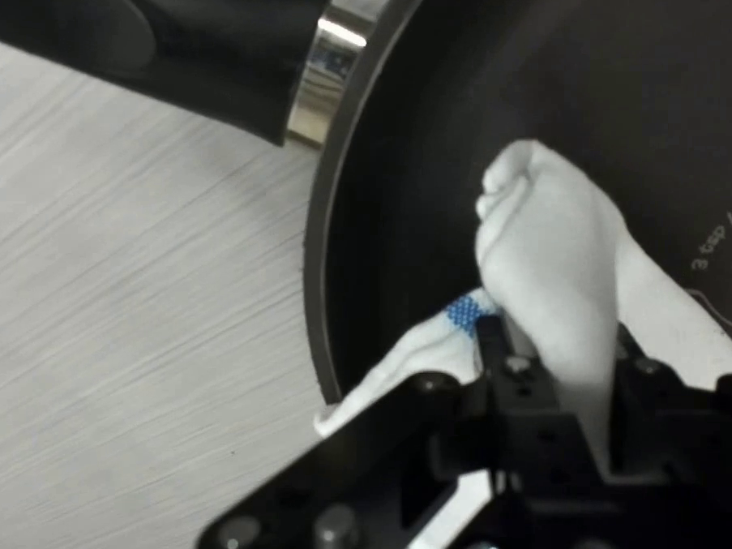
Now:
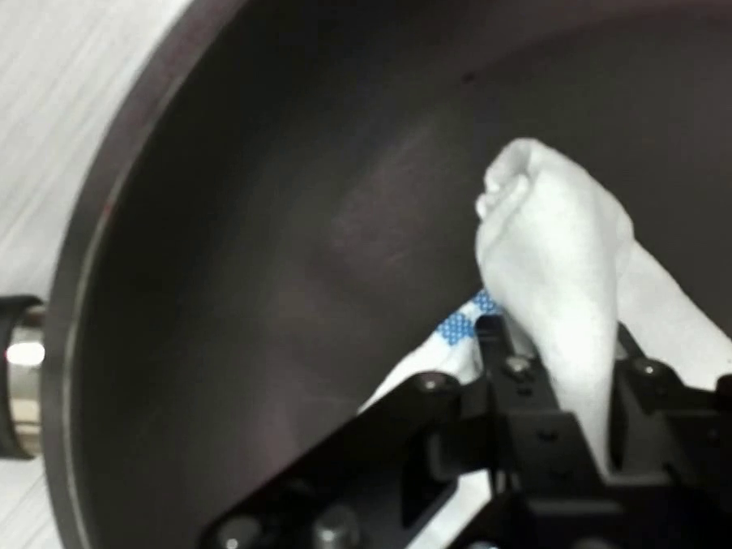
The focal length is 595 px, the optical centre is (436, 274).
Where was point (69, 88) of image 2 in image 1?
out of view
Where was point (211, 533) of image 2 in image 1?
on the gripper
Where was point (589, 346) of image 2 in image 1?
moved
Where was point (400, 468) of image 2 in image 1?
on the gripper
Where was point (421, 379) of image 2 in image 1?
on the gripper
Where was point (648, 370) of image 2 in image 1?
on the gripper
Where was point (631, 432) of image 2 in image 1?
on the gripper
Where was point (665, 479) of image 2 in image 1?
on the gripper
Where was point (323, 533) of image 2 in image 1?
on the gripper
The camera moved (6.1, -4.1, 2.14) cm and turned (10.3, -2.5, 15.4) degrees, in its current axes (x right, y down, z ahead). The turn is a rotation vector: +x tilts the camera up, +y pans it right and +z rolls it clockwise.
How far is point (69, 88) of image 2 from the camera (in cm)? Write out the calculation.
Match in image 1: out of view, so can't triangulate
Depth by eye ≈ 14.9 cm
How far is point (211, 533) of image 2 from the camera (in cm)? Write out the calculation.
Match in image 1: it moves with the camera, so can't triangulate
Depth by eye ≈ 8.2 cm
